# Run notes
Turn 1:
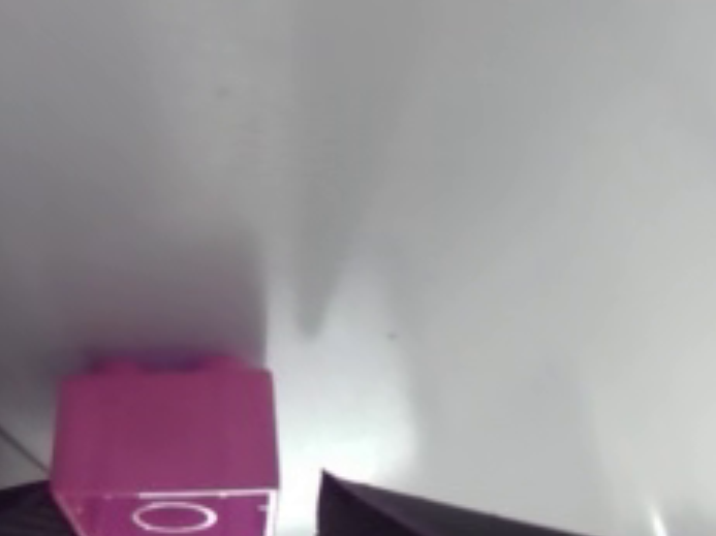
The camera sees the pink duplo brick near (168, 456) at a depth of 10.1 cm.
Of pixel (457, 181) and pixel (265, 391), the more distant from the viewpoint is pixel (265, 391).
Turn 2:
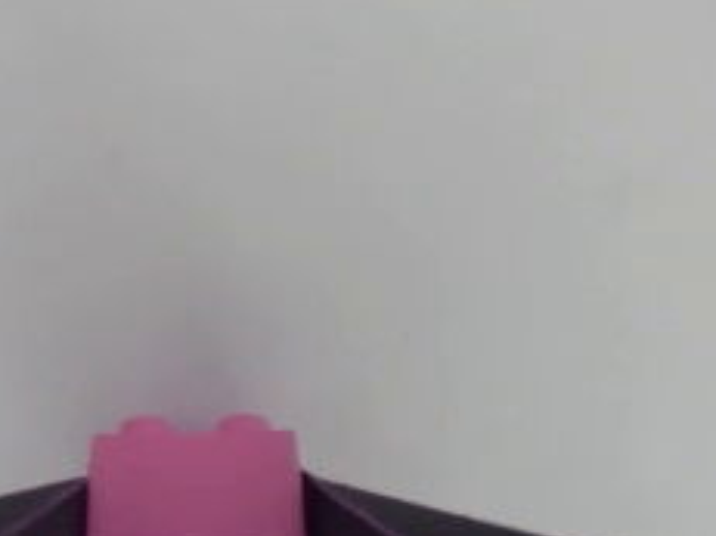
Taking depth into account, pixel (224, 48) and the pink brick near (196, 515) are 9.1 cm apart.
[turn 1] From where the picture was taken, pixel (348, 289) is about 9.7 cm away.
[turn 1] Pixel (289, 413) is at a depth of 12.2 cm.
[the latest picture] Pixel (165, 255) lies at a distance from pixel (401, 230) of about 4.6 cm.
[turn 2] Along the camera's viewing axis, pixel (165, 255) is 12.9 cm out.
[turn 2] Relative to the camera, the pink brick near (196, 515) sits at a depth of 11.7 cm.
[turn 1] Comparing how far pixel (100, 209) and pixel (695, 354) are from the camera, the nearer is pixel (100, 209).
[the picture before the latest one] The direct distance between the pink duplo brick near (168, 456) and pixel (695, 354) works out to 10.2 cm.
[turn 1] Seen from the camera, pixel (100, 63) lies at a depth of 6.4 cm.
